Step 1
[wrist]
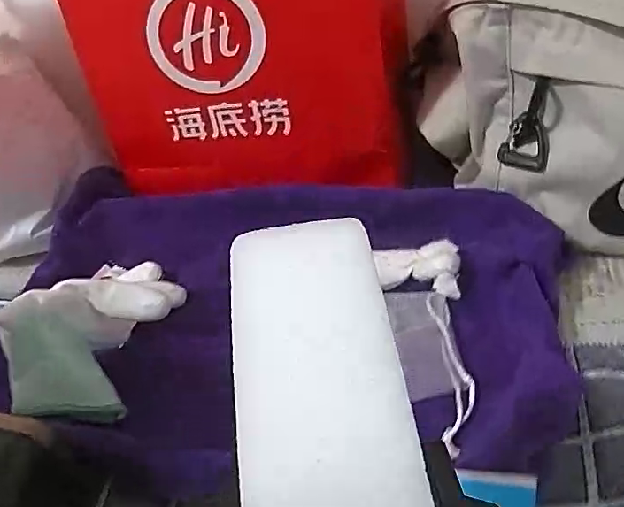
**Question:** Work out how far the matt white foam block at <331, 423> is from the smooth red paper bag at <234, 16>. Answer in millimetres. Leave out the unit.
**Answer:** 299

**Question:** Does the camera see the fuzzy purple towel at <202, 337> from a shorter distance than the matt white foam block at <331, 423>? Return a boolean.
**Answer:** False

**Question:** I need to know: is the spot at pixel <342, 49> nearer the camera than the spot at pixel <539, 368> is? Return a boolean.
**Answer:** False

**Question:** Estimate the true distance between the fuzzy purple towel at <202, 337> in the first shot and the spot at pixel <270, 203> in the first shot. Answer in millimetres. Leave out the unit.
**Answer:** 110

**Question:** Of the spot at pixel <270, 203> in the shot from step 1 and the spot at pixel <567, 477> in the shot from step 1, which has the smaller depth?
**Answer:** spot at pixel <567, 477> in the shot from step 1

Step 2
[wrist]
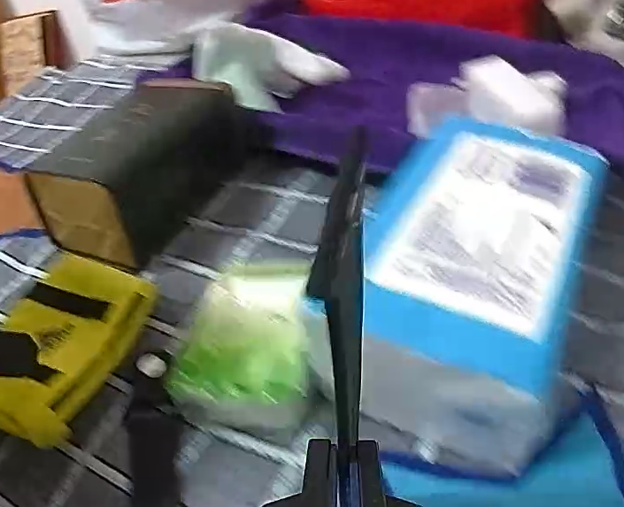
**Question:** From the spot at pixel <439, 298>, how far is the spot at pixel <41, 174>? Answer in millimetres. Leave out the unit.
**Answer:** 224

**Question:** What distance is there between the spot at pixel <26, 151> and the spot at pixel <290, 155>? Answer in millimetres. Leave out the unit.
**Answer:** 251

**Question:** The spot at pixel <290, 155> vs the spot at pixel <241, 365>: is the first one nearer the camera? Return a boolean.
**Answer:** False

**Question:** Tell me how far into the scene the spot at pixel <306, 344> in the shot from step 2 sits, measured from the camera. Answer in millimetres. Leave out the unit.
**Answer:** 210

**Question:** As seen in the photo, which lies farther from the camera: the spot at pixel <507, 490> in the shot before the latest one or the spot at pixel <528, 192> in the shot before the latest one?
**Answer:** spot at pixel <528, 192> in the shot before the latest one

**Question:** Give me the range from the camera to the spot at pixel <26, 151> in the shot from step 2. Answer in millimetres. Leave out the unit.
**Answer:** 435

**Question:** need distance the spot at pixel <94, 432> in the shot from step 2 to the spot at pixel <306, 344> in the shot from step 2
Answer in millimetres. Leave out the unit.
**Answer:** 103

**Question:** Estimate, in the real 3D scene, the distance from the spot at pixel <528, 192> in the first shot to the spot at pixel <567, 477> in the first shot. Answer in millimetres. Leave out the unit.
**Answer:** 185

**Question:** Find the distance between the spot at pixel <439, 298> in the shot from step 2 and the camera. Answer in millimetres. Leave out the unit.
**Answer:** 182

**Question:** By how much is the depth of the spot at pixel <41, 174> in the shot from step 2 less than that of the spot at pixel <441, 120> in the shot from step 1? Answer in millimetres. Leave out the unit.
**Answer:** 90

